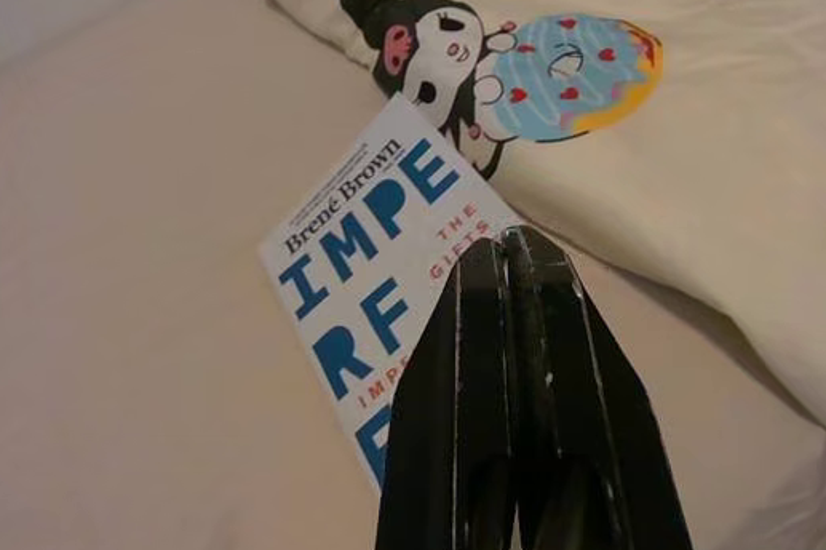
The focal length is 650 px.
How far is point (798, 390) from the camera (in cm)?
30.2
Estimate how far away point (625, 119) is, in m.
0.398
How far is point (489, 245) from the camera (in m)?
0.096
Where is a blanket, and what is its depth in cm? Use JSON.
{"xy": [681, 21], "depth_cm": 46.3}
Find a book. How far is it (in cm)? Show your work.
Pixel: (357, 263)
Edges: (317, 370), (487, 183)
Span in pixels = √((487 − 317)² + (370 − 183)²) = 253 px
Actual span ≈ 13.9 cm
Distance from the camera = focal length × actual span / span in pixels = 650 × 13.9 / 253 = 35.7 cm
